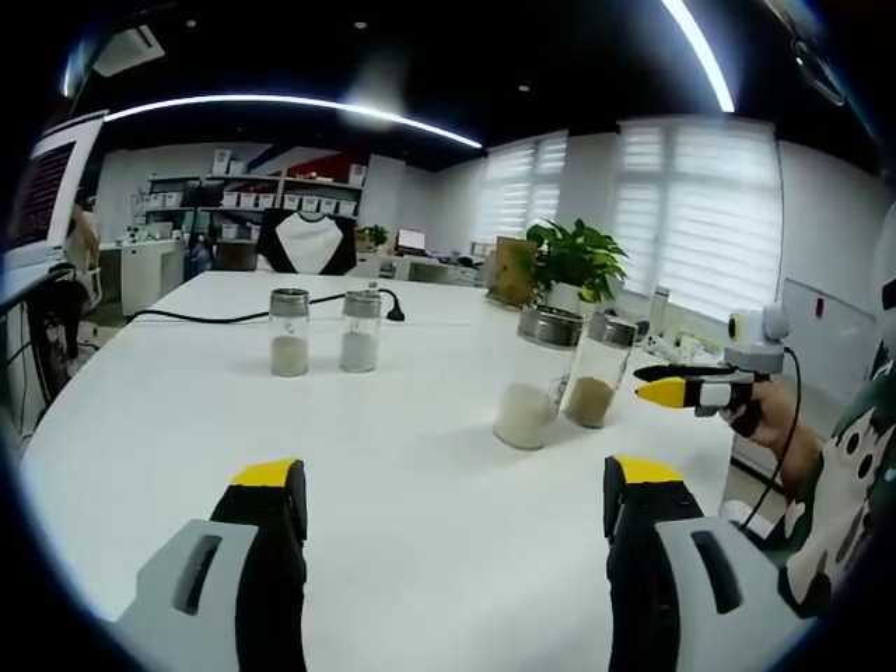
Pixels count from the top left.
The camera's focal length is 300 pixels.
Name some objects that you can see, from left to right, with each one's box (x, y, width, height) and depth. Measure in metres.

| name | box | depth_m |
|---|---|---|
| white storage bin | [221, 224, 18, 17] | 3.403 |
| white storage bin | [238, 193, 18, 16] | 3.432 |
| glass jar | [270, 288, 39, 89] | 0.260 |
| white storage bin | [283, 195, 18, 15] | 3.794 |
| white storage bin | [301, 196, 20, 17] | 3.951 |
| white storage bin | [337, 200, 20, 17] | 4.296 |
| glass jar | [340, 290, 41, 82] | 0.311 |
| computer monitor | [396, 230, 30, 23] | 3.295 |
| white window blind | [473, 132, 94, 112] | 3.352 |
| glass jar | [494, 307, 88, 142] | 0.225 |
| green potted plant | [526, 218, 101, 94] | 0.870 |
| glass jar | [564, 312, 73, 116] | 0.273 |

